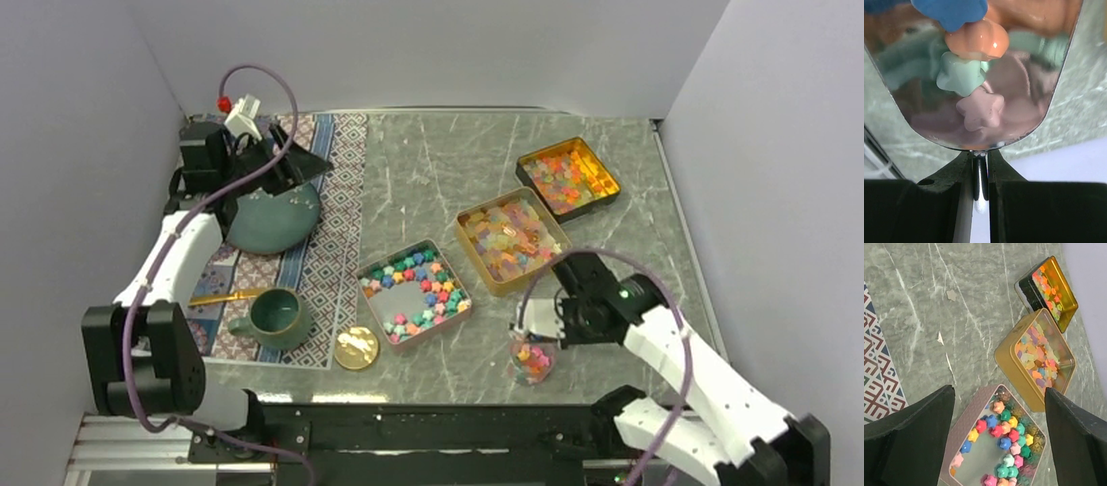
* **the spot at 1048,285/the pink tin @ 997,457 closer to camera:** the pink tin @ 997,457
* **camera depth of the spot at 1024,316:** 560 millimeters
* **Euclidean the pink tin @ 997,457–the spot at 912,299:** 316 millimeters
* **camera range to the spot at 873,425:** 88 millimeters
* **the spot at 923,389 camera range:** 366 millimeters
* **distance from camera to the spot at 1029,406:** 519 millimeters
